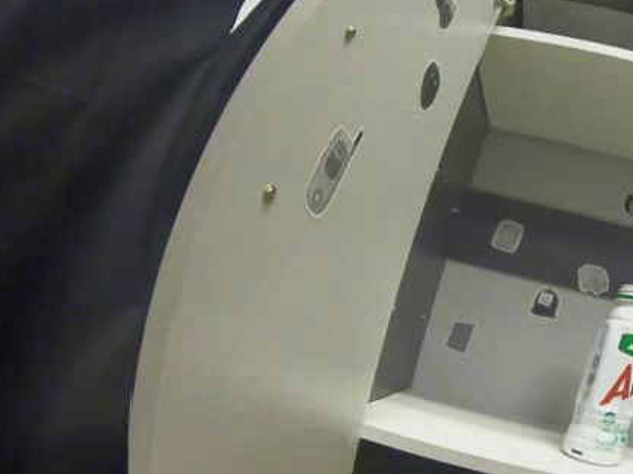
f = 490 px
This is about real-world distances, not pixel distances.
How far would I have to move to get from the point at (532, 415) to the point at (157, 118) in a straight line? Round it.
36 inches
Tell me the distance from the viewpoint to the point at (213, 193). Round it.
7 inches
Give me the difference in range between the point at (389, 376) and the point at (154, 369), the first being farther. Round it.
13 inches
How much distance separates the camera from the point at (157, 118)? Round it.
37 inches
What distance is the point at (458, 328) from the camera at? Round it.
23 inches
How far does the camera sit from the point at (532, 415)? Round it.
21 inches
